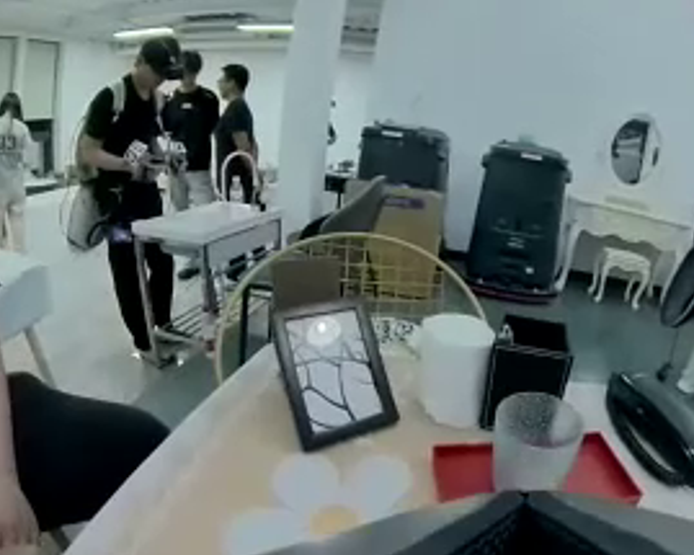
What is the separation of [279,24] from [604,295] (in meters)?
4.45

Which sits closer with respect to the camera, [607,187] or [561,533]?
[561,533]

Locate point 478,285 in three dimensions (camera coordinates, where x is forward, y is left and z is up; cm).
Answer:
(253.0, -86.4, -4.7)

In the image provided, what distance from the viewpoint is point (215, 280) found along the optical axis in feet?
6.59

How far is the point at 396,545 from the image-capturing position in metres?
0.07

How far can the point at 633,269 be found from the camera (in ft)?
7.85

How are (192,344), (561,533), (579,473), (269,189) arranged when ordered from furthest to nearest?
(269,189) > (192,344) > (579,473) > (561,533)

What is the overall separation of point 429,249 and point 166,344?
1580 millimetres

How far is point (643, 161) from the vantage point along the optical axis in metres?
2.44

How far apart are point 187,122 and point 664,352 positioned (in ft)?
12.07

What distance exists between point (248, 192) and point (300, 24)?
104.8 cm

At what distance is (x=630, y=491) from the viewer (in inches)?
10.74

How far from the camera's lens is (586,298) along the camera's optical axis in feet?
8.29

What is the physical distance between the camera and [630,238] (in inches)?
95.18

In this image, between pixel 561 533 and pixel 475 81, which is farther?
pixel 475 81

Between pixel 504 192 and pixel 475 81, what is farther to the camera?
pixel 475 81

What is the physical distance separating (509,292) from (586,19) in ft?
7.37

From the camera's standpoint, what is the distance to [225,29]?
4.54 meters

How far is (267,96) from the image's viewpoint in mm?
4472

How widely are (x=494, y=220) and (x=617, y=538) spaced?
2.54 meters

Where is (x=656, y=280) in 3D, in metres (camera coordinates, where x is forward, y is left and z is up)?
(2.394, -2.382, 0.013)

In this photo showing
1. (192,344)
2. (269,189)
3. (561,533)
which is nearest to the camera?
(561,533)

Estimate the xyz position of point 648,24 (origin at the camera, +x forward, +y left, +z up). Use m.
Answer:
(2.150, -2.130, 2.128)
